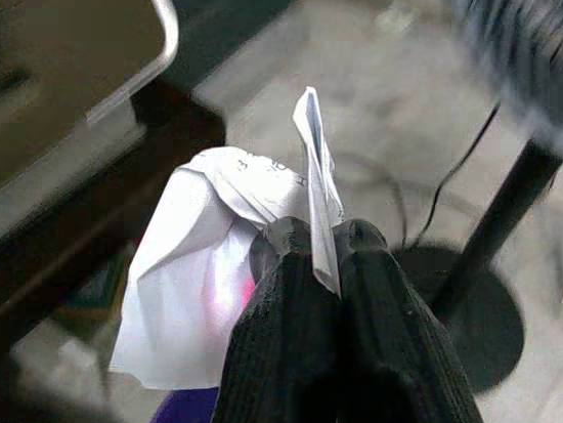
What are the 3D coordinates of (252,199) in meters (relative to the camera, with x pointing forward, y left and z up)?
(0.111, 0.008, 0.003)

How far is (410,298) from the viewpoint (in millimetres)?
66

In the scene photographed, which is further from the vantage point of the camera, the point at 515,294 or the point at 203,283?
the point at 515,294

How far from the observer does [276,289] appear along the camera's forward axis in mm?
66

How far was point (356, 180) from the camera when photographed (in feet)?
2.967

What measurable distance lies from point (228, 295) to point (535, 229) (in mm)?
874

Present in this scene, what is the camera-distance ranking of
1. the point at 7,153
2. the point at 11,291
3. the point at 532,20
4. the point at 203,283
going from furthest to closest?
the point at 11,291 > the point at 7,153 > the point at 532,20 > the point at 203,283

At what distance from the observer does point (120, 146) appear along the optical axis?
1.456ft

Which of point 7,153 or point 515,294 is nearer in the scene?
point 7,153

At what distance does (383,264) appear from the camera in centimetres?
7.0

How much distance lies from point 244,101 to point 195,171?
99.2 cm

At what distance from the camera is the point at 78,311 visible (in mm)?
773

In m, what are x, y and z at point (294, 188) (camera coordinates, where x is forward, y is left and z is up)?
(0.112, -0.003, 0.006)

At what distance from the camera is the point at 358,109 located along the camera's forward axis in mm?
1020

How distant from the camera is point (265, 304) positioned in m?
0.065

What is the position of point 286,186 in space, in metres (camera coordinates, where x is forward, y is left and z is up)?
(0.112, -0.001, 0.007)

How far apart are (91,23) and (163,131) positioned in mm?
155

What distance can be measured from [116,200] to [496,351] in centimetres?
64.5

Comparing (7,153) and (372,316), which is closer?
(372,316)

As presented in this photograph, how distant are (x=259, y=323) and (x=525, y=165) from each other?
1.402 feet

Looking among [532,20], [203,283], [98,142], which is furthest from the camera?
[98,142]

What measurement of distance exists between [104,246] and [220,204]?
332mm

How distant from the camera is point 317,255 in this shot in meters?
0.072
